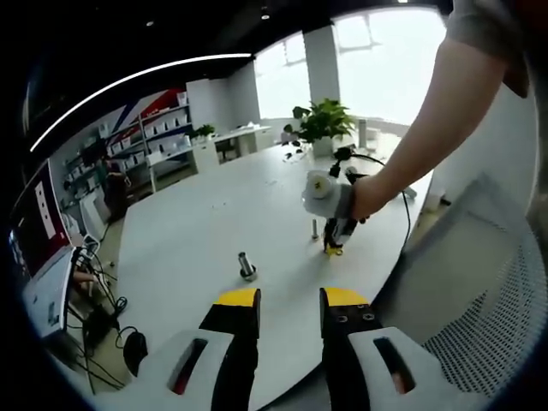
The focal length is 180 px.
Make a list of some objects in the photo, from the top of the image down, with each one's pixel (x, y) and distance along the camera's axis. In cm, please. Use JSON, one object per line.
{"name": "green potted plant", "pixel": [326, 120], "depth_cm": 93.8}
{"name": "green potted plant", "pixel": [200, 134], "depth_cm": 310.9}
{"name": "white desk", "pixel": [205, 158], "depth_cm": 288.3}
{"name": "white desk", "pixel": [245, 223], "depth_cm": 54.5}
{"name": "silver metal bolt", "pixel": [247, 268], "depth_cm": 34.2}

